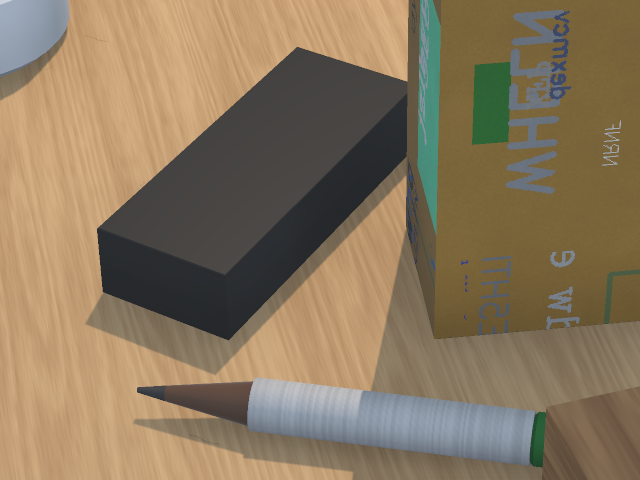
The block near x=256, y=193: how wide? around 52 mm
Need depth of the marker near x=368, y=418 from the camera. around 634 mm
What's the camera's distance to the block near x=256, y=193? around 697 mm
